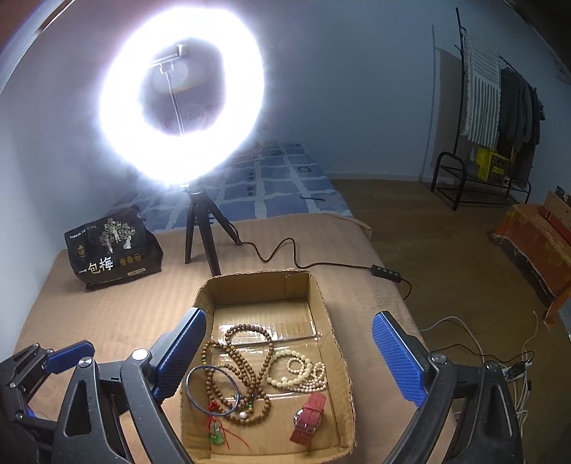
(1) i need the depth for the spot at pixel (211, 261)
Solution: 0.38 m
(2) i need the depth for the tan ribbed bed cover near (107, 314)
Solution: 0.32 m
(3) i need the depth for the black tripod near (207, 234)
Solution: 0.37 m
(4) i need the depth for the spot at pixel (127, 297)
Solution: 0.36 m
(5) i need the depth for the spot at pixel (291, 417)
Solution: 0.21 m
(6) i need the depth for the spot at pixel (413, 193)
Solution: 1.50 m
